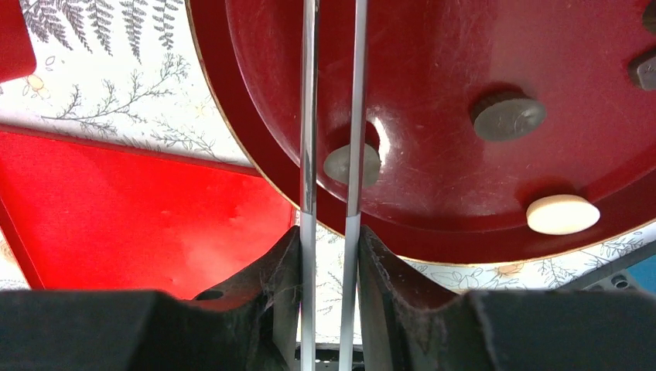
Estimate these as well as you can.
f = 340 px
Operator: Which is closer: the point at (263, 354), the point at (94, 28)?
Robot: point at (263, 354)
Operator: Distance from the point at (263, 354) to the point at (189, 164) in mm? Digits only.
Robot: 193
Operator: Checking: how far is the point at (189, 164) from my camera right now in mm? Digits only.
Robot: 229
